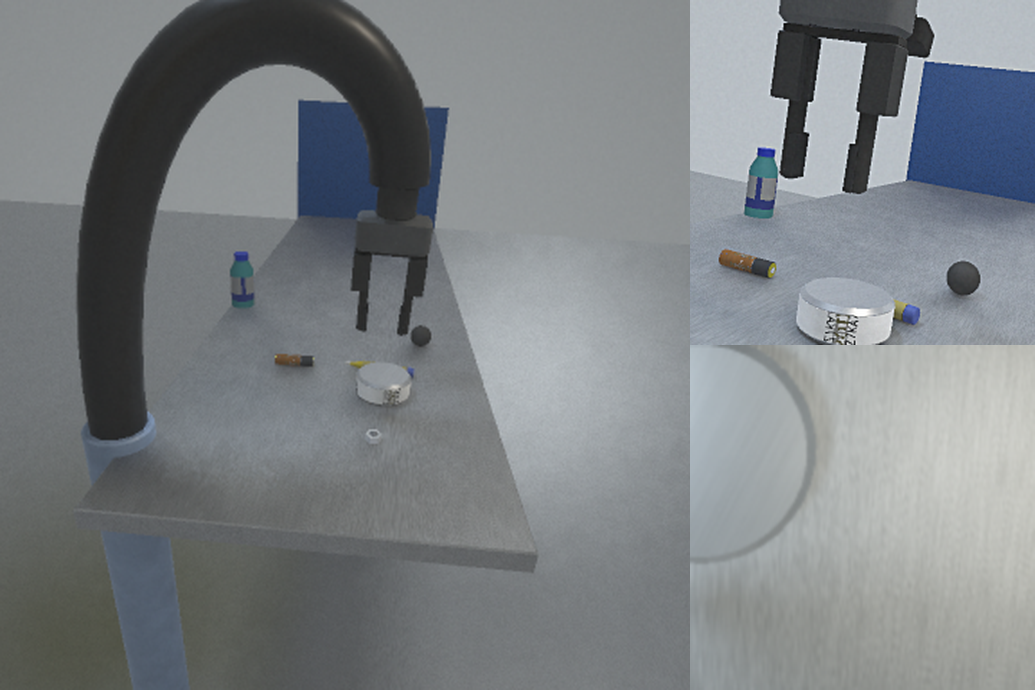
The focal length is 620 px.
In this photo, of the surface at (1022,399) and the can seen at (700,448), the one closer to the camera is the can seen at (700,448).
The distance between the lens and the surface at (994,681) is 11.9 inches.
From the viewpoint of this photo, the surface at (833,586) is 10.8 inches away.
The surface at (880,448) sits 10.4 inches from the camera.
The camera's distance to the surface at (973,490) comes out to 10.9 inches.
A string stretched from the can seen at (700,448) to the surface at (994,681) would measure 6.8 inches.
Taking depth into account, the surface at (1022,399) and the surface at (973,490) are 1.6 inches apart.
